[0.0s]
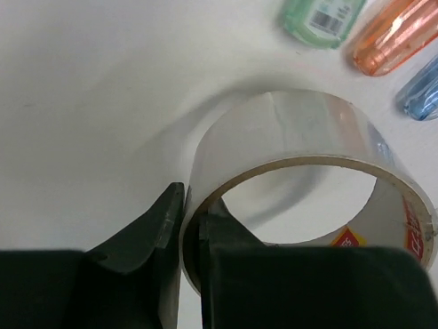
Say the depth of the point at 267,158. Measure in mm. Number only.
100
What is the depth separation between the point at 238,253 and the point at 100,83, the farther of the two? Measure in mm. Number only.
113
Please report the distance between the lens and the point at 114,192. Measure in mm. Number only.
182
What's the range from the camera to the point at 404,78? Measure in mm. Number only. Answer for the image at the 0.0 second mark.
166
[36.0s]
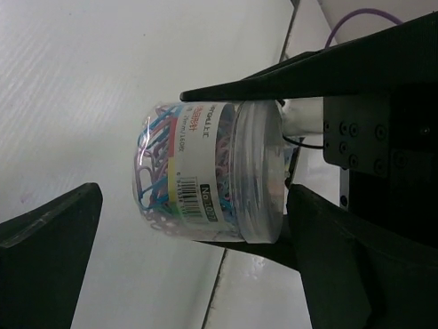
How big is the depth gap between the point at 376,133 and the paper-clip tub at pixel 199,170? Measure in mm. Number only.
31
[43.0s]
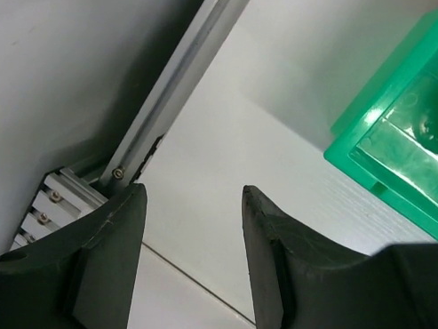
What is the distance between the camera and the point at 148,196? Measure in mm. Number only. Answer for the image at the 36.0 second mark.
130
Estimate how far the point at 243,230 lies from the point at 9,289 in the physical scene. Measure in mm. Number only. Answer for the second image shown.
77
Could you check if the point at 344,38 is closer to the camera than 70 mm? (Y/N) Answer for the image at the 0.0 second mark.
N
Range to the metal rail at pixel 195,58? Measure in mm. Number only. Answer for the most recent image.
312
